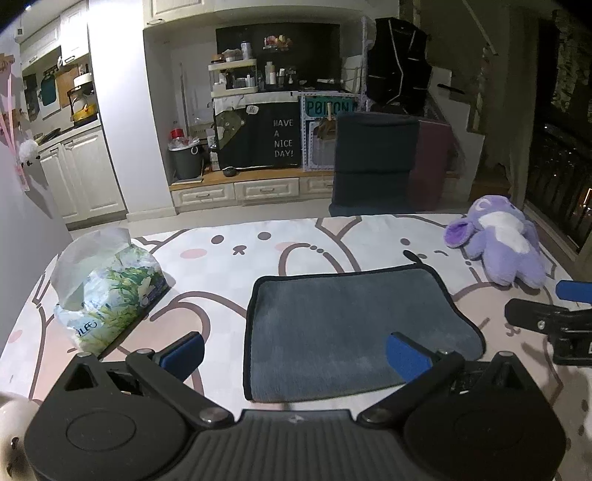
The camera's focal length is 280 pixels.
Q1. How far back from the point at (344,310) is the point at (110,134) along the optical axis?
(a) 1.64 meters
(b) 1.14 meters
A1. (b) 1.14 meters

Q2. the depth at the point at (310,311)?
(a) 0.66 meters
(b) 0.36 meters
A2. (b) 0.36 meters

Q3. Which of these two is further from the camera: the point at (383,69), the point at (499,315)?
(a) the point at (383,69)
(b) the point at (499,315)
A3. (a) the point at (383,69)

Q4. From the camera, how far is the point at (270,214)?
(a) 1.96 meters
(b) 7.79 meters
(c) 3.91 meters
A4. (a) 1.96 meters

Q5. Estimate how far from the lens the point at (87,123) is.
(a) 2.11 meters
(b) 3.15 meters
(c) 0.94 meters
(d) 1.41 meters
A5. (d) 1.41 meters

